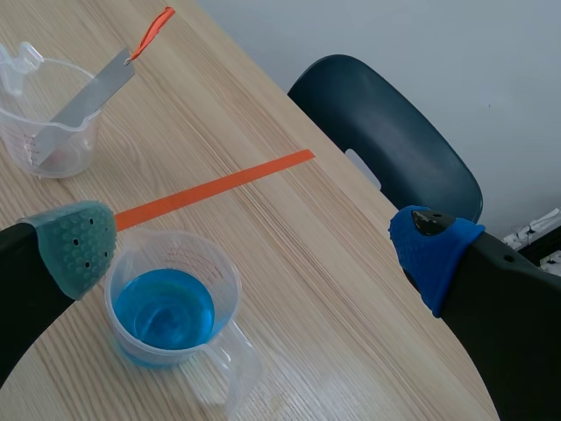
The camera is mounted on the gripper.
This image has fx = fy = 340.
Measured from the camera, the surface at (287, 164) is 50.2cm away.
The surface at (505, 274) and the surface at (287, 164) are 43.8cm apart.
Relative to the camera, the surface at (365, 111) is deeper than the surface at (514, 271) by 56.6cm.
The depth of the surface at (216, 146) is 46.6cm.
